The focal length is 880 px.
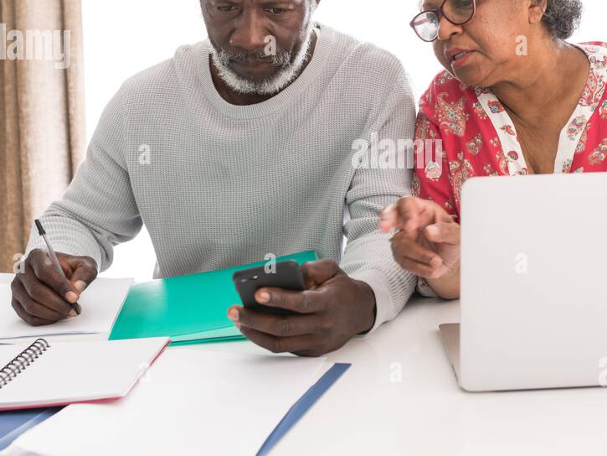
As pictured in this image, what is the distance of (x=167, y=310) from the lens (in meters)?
1.41

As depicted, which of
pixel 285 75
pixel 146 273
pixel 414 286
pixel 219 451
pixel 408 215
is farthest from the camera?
pixel 146 273

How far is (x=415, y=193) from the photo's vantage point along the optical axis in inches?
64.6

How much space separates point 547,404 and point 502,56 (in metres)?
0.71

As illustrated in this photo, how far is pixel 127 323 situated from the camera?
1376 mm

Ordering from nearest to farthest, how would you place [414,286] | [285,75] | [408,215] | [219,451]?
[219,451], [408,215], [414,286], [285,75]

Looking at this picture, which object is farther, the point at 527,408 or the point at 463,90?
the point at 463,90

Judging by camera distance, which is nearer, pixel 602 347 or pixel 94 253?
pixel 602 347

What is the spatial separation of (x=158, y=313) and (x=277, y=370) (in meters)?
0.31

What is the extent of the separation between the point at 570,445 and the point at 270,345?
0.42 meters

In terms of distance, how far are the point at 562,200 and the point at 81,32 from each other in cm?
248

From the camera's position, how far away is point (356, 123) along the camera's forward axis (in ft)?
5.66

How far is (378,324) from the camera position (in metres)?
1.33

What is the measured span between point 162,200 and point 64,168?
1.53 metres

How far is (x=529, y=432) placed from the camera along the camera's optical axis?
0.96 meters

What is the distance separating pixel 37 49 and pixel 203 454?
2.49m

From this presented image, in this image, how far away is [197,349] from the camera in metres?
1.26

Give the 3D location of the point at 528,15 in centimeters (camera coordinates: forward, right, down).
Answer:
(156, 41, -39)

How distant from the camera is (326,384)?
1120 millimetres

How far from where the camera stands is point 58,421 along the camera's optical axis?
1.01 metres

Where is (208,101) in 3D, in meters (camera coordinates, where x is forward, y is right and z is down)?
(1.81, -0.19, -0.26)

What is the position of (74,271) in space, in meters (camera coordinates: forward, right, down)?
(1.51, -0.38, 0.07)

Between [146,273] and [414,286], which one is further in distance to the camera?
[146,273]
